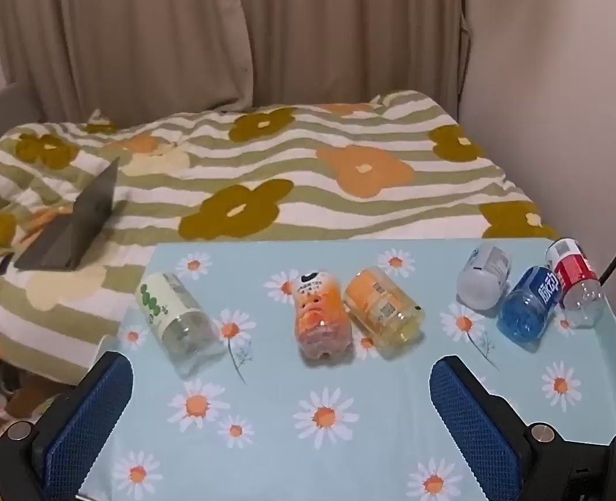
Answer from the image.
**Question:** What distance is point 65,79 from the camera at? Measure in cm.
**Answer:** 126.0 cm.

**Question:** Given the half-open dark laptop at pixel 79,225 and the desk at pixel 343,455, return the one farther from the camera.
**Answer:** The half-open dark laptop.

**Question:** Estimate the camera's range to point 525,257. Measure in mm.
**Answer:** 488 mm.

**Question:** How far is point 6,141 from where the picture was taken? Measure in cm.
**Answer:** 87.7 cm.

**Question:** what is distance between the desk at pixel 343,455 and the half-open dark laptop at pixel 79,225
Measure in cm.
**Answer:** 76.0 cm.

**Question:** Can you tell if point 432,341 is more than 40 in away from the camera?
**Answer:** No.

